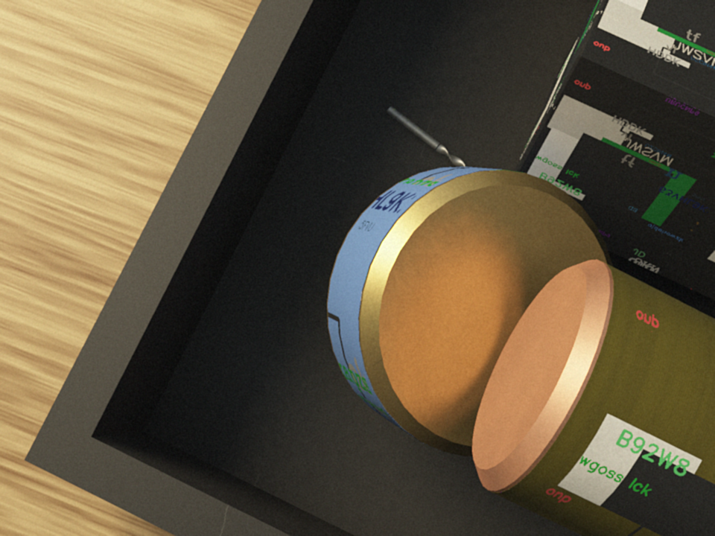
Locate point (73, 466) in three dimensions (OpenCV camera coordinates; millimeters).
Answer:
(-80, 56, 291)

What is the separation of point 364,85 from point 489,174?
9.9cm

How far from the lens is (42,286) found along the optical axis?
0.373 meters

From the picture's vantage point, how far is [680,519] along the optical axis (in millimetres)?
245

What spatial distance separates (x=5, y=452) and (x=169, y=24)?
0.166 meters

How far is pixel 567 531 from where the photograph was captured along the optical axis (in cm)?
35.8

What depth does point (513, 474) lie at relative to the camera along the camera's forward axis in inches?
9.83

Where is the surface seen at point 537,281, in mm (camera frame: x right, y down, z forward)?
(52, 4, 303)

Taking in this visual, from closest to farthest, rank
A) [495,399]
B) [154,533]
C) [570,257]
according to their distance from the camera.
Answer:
1. [495,399]
2. [570,257]
3. [154,533]

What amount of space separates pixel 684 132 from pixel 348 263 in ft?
0.331

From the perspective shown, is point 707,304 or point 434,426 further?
point 707,304

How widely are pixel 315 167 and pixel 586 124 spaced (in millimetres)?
111

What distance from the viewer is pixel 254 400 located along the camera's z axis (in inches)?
14.35

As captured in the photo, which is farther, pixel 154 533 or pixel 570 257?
pixel 154 533

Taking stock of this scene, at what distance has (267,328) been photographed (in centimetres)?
36.8

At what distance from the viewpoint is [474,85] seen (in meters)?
0.380

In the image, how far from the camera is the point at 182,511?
28.9cm

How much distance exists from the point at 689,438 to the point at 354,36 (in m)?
0.205

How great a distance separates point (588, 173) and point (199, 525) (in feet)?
0.507

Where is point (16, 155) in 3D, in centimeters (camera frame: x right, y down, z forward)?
(-12.5, -4.1, 38.0)

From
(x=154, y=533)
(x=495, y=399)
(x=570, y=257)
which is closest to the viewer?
(x=495, y=399)

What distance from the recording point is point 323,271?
14.59 inches
